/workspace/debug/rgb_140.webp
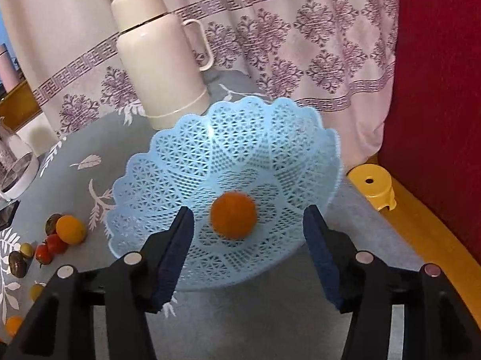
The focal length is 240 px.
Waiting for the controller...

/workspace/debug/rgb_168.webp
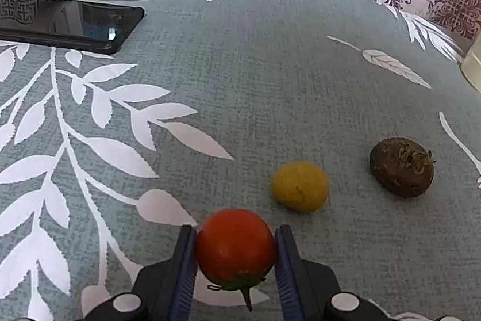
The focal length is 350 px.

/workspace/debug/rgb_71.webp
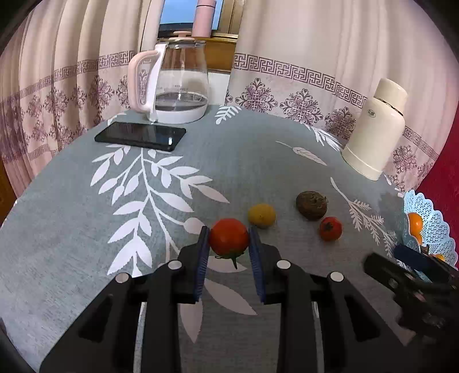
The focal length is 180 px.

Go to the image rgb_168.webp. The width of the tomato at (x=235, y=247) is 1.1 inches.
